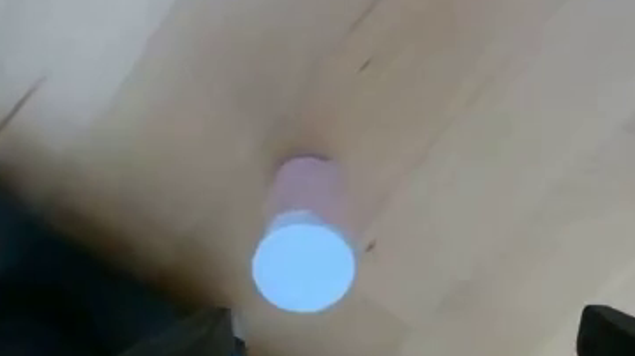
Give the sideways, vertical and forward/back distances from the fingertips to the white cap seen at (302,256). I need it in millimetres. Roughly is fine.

left 22, up 0 and forward 40

